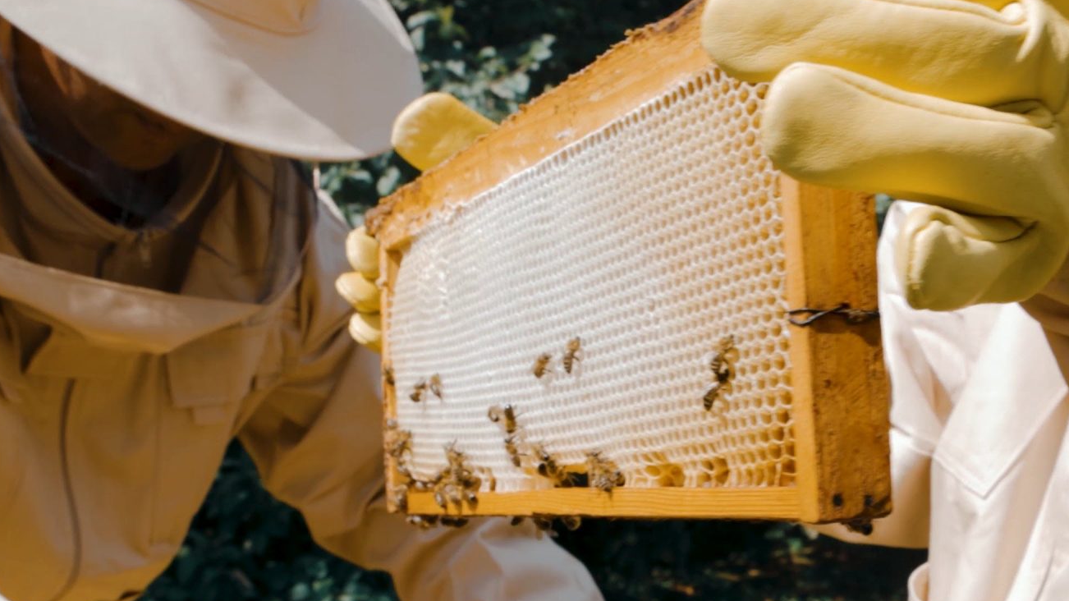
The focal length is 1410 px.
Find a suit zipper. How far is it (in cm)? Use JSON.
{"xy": [67, 494], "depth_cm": 118.7}
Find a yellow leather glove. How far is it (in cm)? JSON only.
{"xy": [423, 151], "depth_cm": 114.8}
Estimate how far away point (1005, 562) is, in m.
0.928
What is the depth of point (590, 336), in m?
0.884
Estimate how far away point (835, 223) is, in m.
0.699
